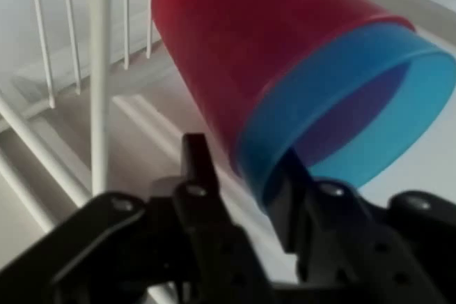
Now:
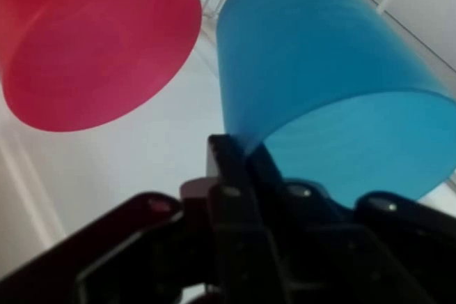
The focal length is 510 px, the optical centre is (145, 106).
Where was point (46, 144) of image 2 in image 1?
hidden
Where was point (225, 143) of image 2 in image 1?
on the gripper
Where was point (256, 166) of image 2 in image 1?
on the gripper
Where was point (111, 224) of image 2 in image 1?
on the gripper
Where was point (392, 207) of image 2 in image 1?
on the gripper
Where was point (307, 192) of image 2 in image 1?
on the gripper
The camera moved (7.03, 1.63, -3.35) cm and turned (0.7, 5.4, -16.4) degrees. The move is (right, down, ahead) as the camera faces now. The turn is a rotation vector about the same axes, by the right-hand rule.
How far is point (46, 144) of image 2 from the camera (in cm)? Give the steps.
In image 1: hidden, so can't triangulate
Depth by eye ≈ 27.1 cm
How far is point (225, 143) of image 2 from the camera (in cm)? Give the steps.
In image 1: it moves with the camera, so can't triangulate
Depth by eye ≈ 15.9 cm
